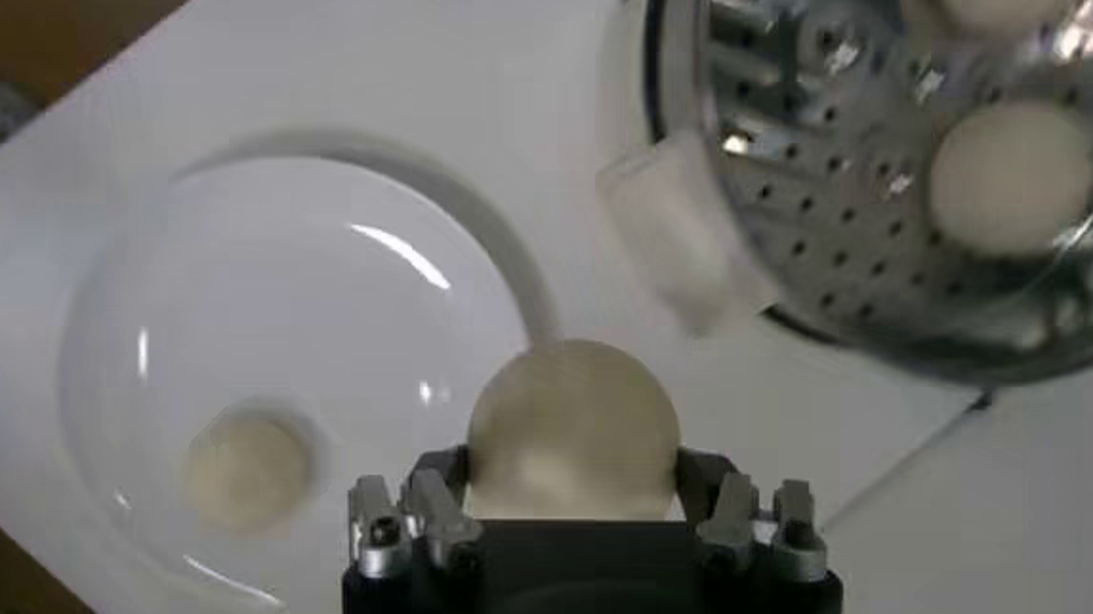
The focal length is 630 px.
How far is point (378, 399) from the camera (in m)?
0.467
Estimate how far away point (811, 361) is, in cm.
51.2
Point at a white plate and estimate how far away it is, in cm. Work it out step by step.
Position in the image: (294, 294)
Edge pixels: (129, 540), (409, 189)
Size in pixels = √((409 - 129)² + (540 - 189)²) = 449 px
Physical size ≈ 33.3 cm
Distance from the camera = focal length · physical size / size in pixels = 630 · 33.3 / 449 = 46.7 cm
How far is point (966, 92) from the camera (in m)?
0.327
